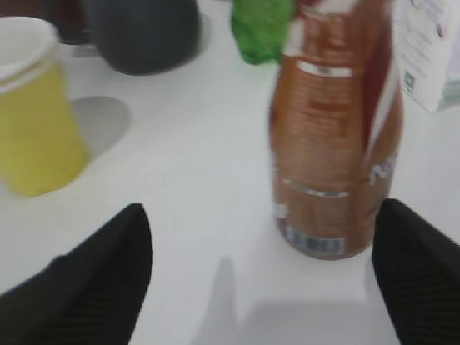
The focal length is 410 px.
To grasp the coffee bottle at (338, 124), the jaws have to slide right.
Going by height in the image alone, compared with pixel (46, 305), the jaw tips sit higher.
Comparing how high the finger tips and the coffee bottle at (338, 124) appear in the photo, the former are lower.
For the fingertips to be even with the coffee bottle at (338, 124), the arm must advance 2.0 cm.
